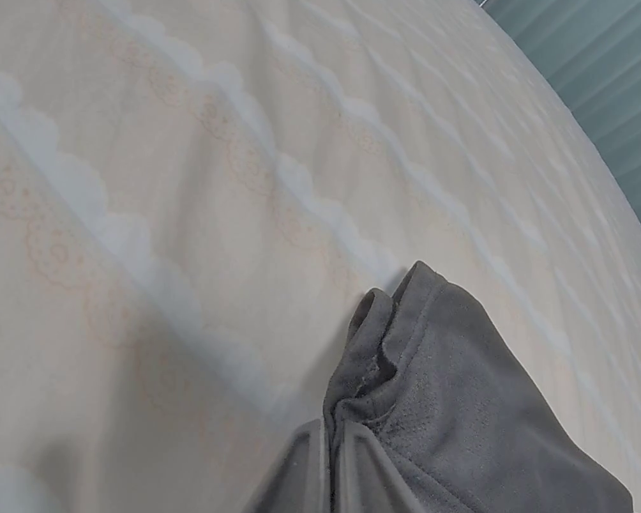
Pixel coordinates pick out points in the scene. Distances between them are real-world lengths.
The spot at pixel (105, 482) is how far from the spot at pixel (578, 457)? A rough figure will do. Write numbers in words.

twenty-six centimetres

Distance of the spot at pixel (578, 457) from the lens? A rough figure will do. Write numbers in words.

sixteen centimetres

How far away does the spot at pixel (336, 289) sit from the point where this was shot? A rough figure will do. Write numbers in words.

fourteen centimetres

